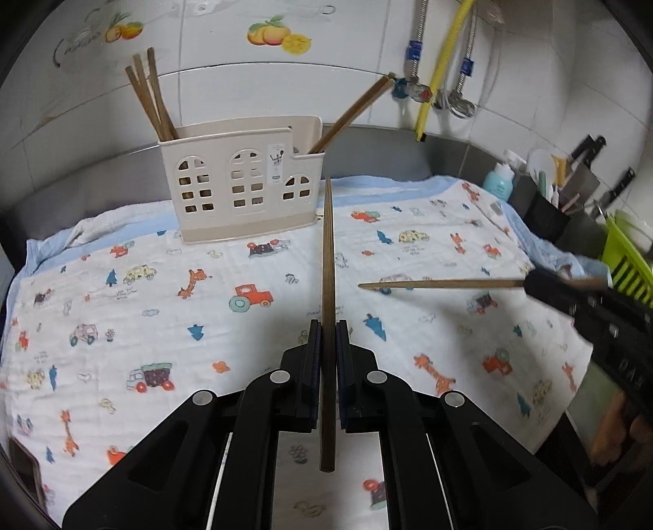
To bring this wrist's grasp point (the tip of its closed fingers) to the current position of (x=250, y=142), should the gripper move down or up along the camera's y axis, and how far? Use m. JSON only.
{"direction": "up", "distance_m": 0.161}

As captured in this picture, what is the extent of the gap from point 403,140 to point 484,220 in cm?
23.6

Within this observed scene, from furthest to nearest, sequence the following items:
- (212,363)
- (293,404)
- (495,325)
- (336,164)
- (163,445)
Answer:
(336,164) → (495,325) → (212,363) → (293,404) → (163,445)

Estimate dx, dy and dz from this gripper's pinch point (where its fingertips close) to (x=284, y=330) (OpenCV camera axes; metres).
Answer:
(-0.042, 0.027, 0.098)

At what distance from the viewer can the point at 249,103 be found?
12.48 inches

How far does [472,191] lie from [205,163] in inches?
19.90

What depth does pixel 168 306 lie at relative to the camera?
0.734ft

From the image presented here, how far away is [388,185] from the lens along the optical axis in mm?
485

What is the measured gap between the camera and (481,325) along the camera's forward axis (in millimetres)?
254

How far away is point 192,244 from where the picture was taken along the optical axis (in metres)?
0.295

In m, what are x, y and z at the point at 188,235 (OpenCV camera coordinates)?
(-0.183, -0.037, 0.289)

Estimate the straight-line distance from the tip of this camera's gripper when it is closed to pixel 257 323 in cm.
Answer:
12.2

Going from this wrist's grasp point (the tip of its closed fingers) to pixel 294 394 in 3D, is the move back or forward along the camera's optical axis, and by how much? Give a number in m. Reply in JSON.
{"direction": "back", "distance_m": 0.055}

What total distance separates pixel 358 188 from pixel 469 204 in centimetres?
24.7

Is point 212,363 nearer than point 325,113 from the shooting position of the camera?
Yes

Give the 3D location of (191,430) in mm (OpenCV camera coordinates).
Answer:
(-37, 45, 49)

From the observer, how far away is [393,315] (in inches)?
10.08

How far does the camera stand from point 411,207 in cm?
42.9

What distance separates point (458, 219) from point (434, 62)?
1.090 ft

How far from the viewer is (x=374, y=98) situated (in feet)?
0.706

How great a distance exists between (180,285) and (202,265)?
0.125ft

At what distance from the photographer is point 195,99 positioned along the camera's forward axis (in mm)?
273

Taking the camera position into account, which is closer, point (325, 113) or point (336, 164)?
point (325, 113)

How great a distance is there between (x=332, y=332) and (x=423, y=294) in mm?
198

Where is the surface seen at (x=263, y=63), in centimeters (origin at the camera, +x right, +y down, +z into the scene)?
(-9.9, -30.0, 27.8)

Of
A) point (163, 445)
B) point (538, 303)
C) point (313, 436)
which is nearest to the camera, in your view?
point (163, 445)

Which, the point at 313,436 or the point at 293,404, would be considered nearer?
the point at 293,404
